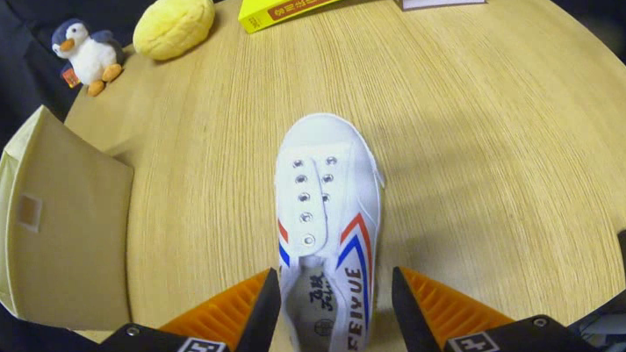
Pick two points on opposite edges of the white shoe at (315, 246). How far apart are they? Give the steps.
Physical size: about 6.8 cm
Edges: (278, 246), (377, 246)
Size in pixels = 377 - 278 = 99 px
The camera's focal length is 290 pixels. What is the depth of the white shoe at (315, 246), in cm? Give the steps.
Distance = focal length * physical size / size in pixels = 290 * 6.8 / 99 = 19.9 cm
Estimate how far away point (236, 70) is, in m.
0.390
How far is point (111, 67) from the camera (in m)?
0.485
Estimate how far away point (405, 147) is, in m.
0.273
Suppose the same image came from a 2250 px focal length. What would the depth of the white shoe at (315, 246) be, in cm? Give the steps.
Distance = focal length * physical size / size in pixels = 2250 * 6.8 / 99 = 154.5 cm
